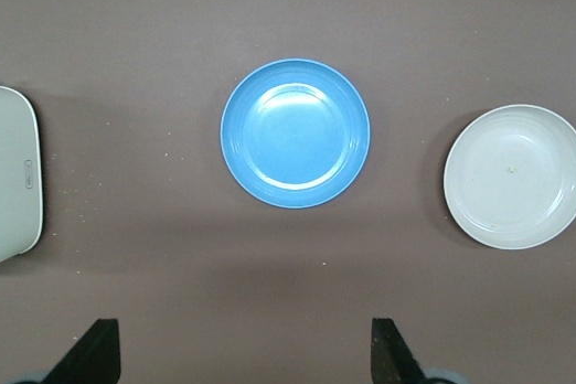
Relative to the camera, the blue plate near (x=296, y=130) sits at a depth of 58.5 cm.
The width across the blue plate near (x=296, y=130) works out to 19.8 cm.
